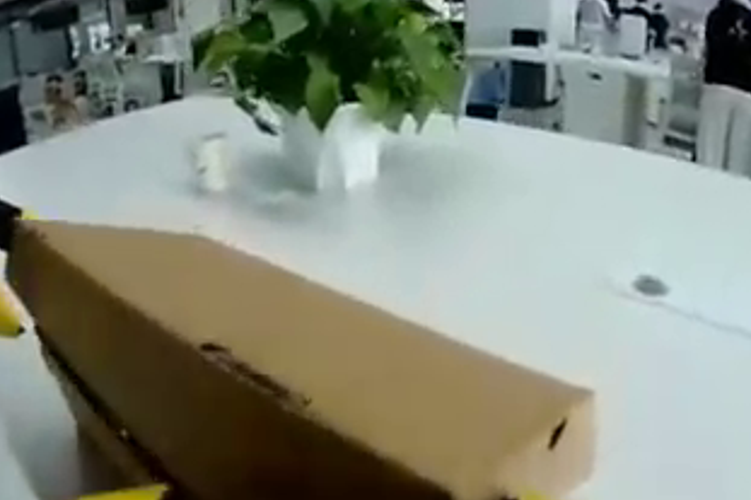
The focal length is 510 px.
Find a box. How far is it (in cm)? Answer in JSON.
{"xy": [348, 448], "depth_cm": 10.5}
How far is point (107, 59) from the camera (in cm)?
538.1
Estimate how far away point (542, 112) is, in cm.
394.3
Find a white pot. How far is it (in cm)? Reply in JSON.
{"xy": [339, 158], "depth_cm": 70.5}
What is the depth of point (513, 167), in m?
0.80
